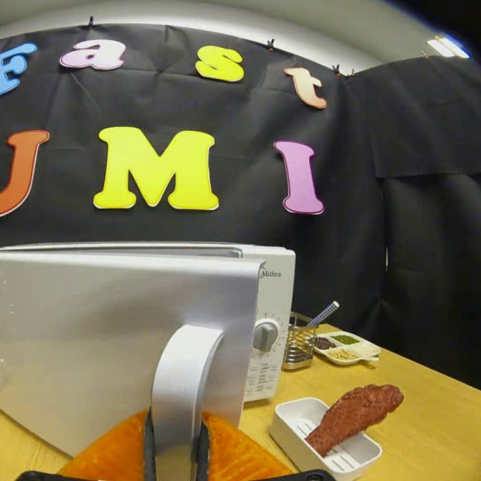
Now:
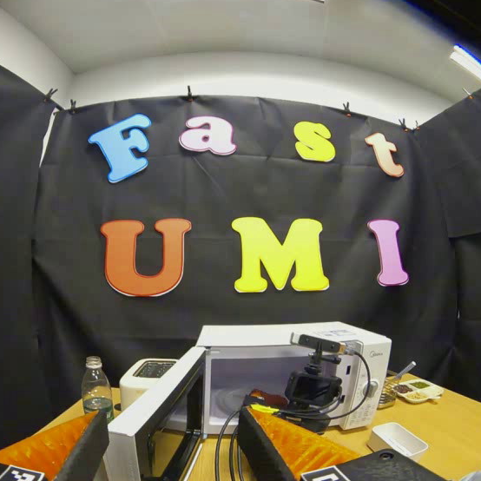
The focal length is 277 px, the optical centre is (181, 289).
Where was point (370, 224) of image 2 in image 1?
[277, 144]
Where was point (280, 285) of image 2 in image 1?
[153, 200]
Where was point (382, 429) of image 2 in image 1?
[293, 409]
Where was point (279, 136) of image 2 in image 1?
[178, 56]
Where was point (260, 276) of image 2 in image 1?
[128, 190]
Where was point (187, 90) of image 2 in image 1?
[89, 20]
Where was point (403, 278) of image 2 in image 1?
[317, 207]
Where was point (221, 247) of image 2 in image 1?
[83, 159]
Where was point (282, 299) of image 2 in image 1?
[155, 217]
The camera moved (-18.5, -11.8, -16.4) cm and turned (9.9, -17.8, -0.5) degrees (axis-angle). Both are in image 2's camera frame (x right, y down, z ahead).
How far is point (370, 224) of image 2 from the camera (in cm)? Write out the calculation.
In image 1: (277, 144)
Lens distortion: too large to triangulate
Depth ≈ 86.9 cm
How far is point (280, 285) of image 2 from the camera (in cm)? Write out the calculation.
In image 1: (153, 200)
Lens distortion: too large to triangulate
Depth ≈ 89.3 cm
